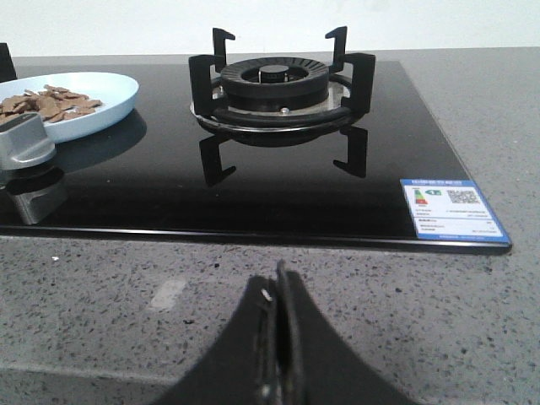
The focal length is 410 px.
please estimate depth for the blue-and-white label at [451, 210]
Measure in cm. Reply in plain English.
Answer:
About 25 centimeters.
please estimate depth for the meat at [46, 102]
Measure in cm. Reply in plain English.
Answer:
About 42 centimeters.
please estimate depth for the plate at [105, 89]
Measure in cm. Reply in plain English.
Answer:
About 47 centimeters.
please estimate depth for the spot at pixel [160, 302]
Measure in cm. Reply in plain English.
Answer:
About 20 centimeters.
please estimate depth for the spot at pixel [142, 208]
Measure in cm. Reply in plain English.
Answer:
About 27 centimeters.
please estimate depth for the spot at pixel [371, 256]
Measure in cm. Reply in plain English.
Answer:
About 22 centimeters.
